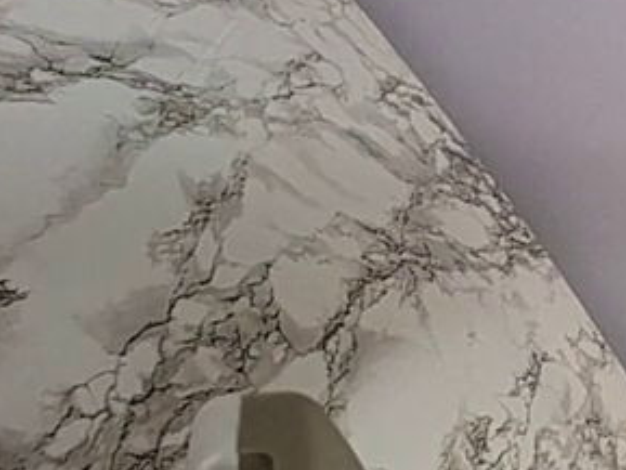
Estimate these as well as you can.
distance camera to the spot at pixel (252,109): 482 mm
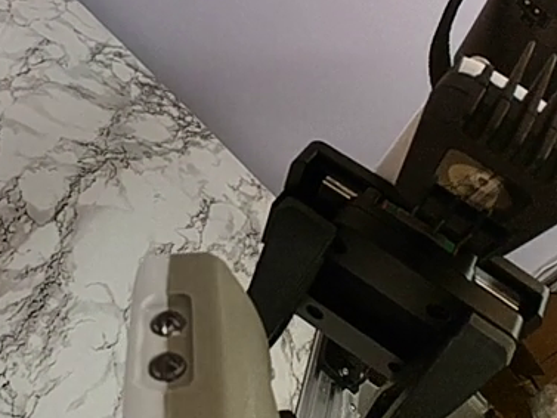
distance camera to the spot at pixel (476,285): 149 mm
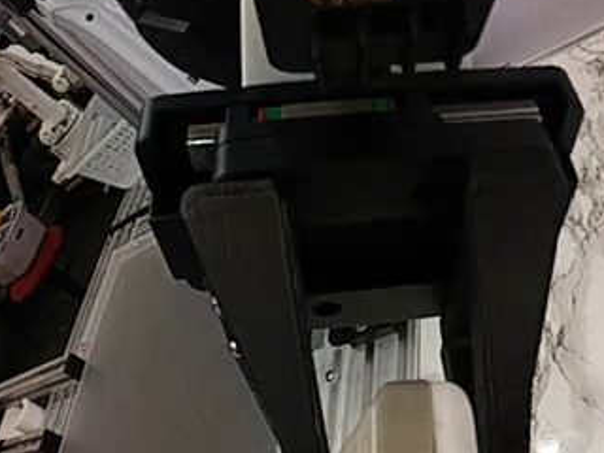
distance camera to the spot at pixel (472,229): 120 mm
